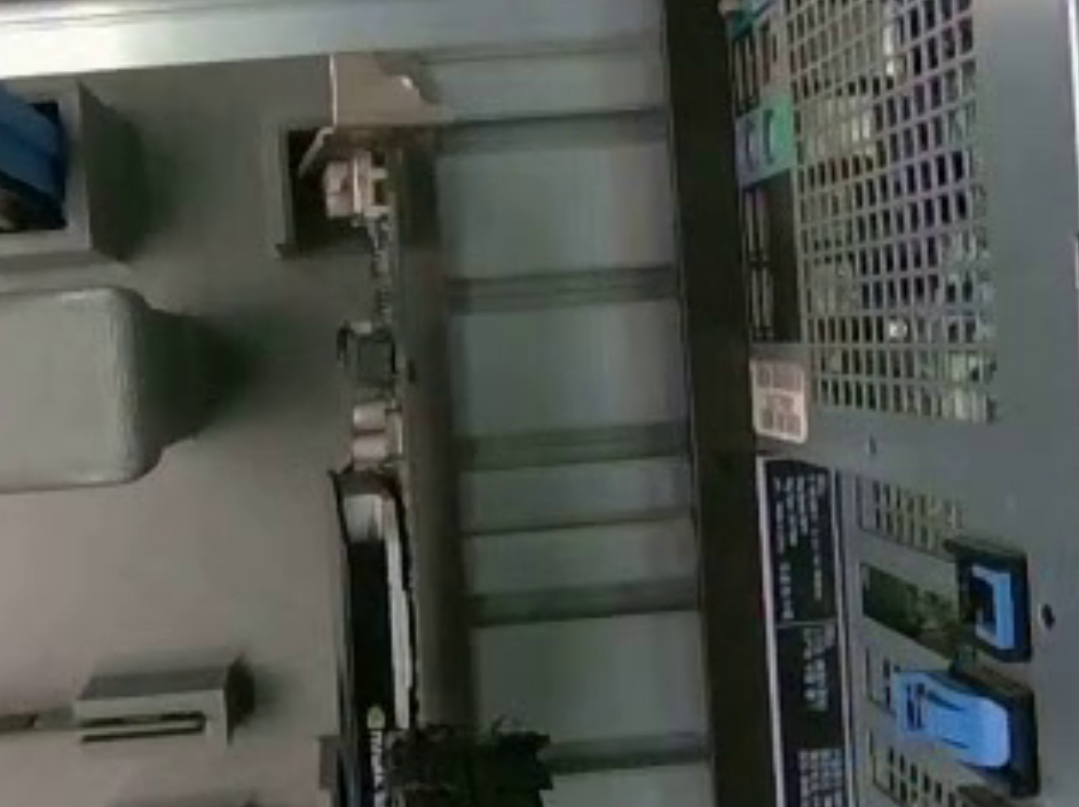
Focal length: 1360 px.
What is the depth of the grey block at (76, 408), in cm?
19.8
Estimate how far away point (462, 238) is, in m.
0.34
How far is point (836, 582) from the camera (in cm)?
32.4
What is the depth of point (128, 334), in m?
0.20
